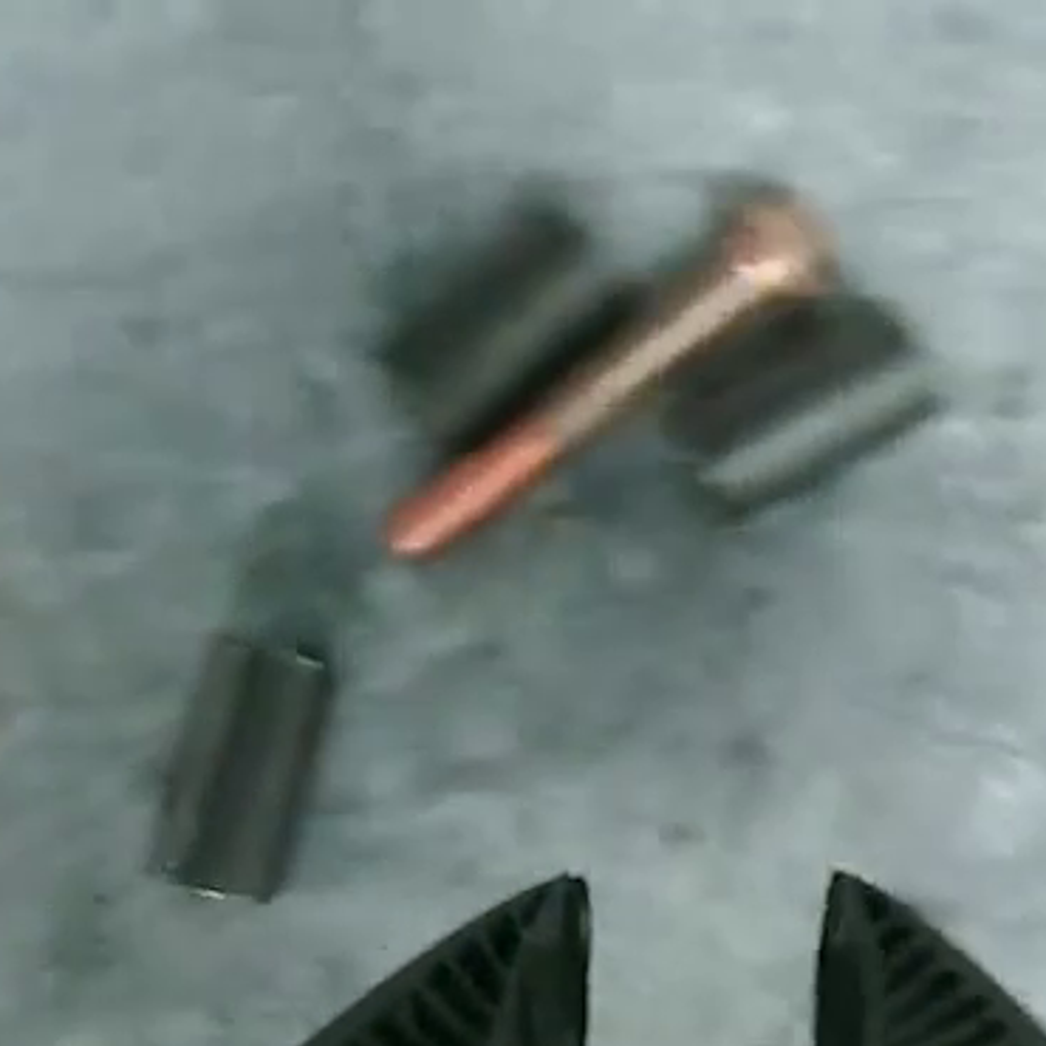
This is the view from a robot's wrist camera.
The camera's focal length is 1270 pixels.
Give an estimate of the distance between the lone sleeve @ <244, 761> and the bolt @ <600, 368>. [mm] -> Approximately 73 millimeters
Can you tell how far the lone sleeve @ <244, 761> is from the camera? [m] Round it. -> Approximately 0.17 meters
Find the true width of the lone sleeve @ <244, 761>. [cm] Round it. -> Approximately 2 centimeters
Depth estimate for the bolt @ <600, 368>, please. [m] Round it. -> Approximately 0.18 meters
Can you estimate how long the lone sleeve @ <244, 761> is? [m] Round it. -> Approximately 0.04 meters
